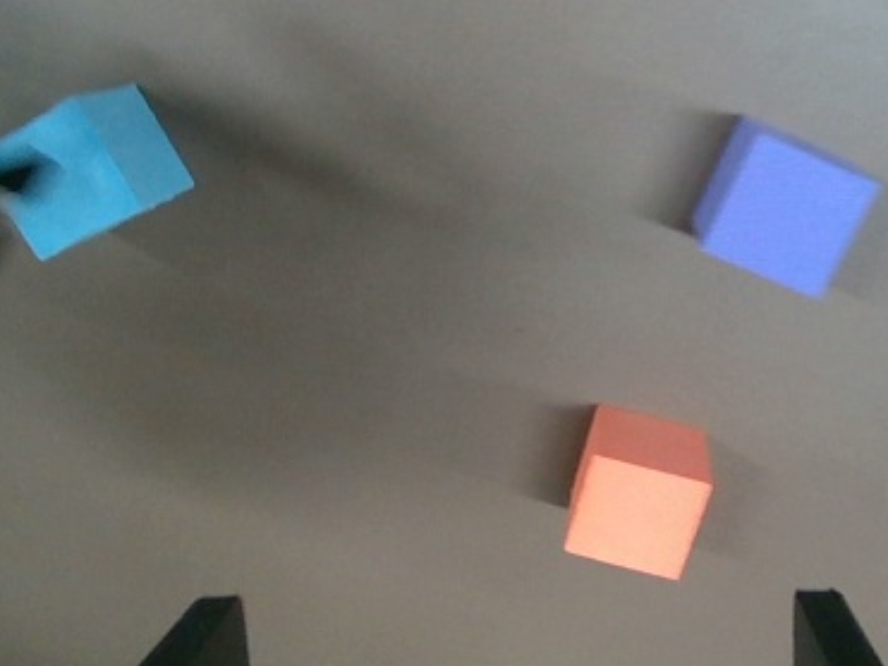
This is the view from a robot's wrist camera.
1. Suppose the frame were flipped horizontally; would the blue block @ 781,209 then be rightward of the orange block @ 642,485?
no
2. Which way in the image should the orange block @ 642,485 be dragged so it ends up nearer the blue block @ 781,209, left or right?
right
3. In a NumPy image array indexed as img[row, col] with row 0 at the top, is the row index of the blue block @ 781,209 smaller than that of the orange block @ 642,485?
yes
